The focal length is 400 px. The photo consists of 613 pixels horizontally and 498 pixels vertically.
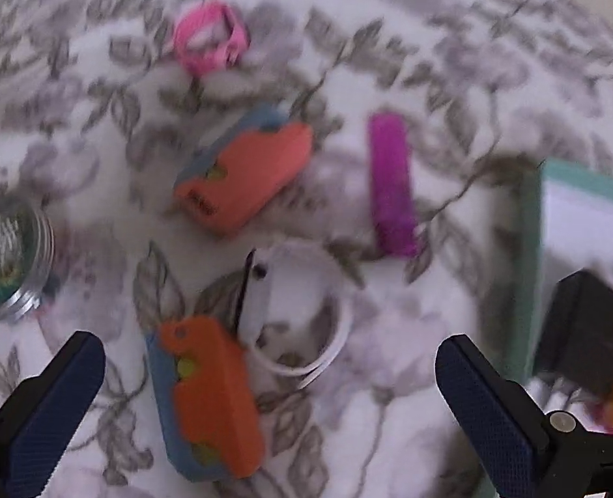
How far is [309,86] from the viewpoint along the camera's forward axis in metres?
0.23

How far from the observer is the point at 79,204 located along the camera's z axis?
0.667 feet

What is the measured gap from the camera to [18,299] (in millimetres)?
153

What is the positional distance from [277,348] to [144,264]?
0.260 ft

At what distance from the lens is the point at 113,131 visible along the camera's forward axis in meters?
0.22

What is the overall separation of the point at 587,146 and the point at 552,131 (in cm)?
2.9

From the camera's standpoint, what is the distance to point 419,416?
0.17m

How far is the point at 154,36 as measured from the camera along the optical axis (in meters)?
0.25

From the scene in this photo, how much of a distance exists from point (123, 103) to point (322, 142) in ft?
0.44

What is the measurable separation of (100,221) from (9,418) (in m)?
0.16

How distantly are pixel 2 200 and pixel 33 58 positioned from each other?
17.2 cm

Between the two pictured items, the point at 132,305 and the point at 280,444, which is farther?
the point at 132,305

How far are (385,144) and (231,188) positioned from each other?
3.33 inches

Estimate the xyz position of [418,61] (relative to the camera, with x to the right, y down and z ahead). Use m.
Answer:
(0.076, -0.120, 0.235)

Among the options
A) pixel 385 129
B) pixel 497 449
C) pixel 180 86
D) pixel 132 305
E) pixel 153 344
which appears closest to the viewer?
pixel 497 449

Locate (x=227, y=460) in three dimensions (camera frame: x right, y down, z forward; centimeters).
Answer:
(-2.9, 8.4, 14.1)

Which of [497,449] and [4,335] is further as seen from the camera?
[4,335]

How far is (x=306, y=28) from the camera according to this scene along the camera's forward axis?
0.25 meters

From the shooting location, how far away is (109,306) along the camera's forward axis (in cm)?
18.3

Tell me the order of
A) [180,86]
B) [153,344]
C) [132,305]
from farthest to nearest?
[180,86] → [132,305] → [153,344]

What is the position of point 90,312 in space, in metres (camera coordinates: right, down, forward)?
(-0.109, 0.034, 0.182)

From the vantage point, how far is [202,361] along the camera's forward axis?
0.15 meters
